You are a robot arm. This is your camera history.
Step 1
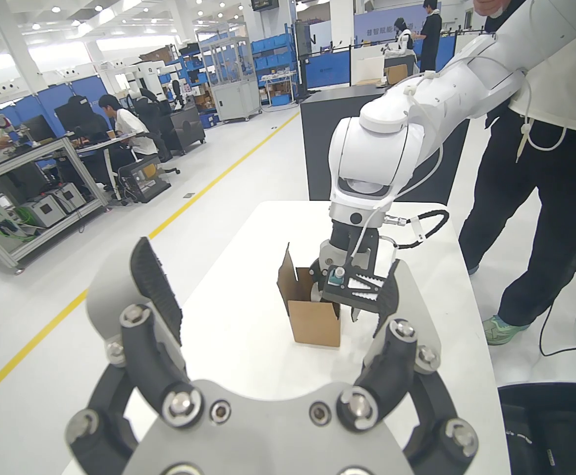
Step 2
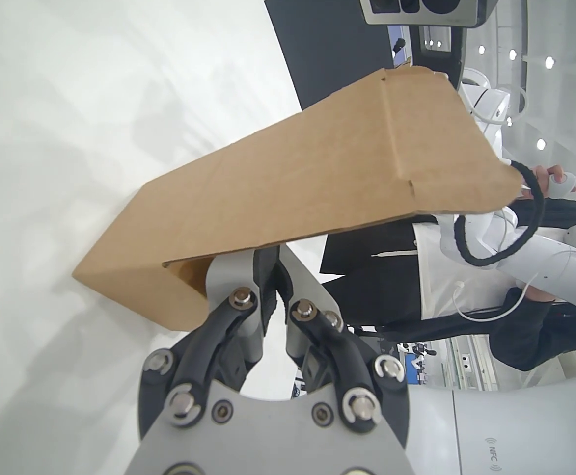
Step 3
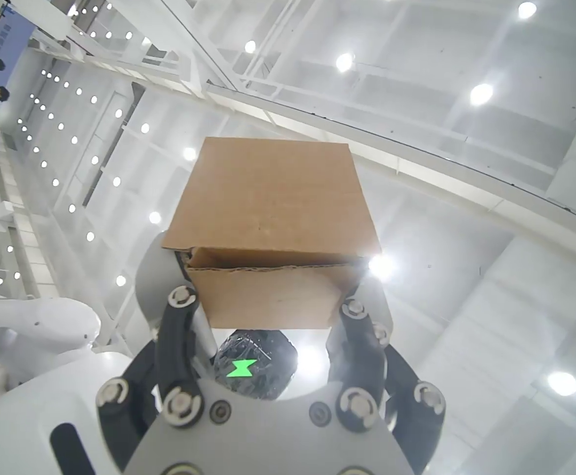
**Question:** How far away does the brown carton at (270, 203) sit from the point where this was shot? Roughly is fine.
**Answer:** ~0.1 m.

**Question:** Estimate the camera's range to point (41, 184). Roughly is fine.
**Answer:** ~5.7 m.

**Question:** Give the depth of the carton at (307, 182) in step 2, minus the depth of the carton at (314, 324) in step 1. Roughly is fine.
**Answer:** -0.3 m.

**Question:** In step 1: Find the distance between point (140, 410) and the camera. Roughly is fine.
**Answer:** ~0.4 m.

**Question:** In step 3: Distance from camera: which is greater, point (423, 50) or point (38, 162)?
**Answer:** Point (38, 162).

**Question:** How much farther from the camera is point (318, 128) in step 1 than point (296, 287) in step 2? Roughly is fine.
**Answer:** 1.1 m.

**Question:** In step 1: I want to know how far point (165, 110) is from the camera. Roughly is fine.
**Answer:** ~3.7 m.

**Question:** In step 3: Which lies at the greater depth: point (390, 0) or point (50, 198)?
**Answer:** Point (50, 198).

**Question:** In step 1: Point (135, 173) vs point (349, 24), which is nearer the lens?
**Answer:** Point (135, 173).

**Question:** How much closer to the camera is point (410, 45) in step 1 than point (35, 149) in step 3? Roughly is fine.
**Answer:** 1.6 m.

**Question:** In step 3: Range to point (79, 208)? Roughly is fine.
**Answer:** ~5.6 m.

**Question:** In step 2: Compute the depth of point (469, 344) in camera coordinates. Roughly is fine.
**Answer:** ~4.1 m.

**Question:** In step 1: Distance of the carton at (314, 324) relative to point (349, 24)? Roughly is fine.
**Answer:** ~7.9 m.

